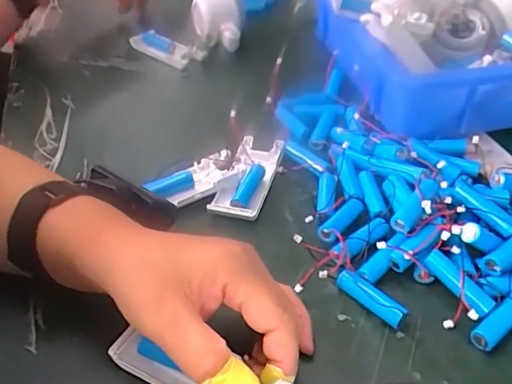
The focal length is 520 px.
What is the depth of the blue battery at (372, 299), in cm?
34.6
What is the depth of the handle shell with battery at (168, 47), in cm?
65.4
